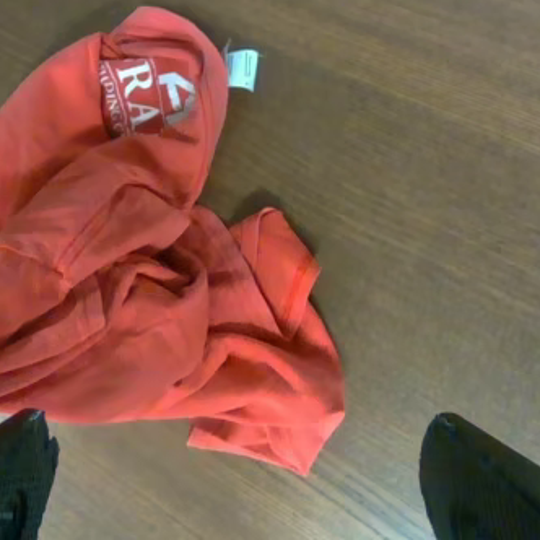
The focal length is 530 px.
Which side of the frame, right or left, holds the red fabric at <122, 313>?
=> left
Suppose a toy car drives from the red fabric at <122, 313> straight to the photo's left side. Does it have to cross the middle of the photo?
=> no
